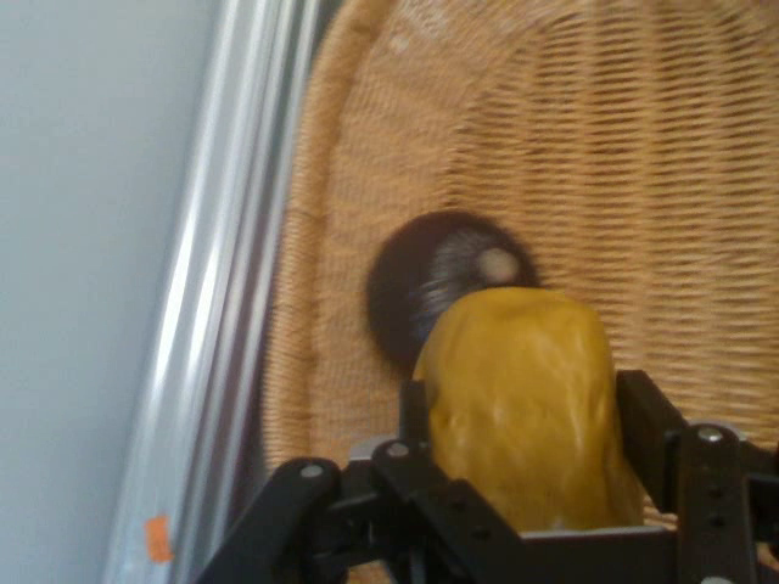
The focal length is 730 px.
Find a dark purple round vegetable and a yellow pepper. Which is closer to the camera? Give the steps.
Dark purple round vegetable: at (444, 256), depth ≈ 29.6 cm
Yellow pepper: at (515, 368), depth ≈ 17.0 cm
Comparison: 17.0 < 29.6
Closer to the camera: yellow pepper
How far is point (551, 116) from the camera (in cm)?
35.0
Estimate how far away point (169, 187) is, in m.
0.50
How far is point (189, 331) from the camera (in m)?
0.46
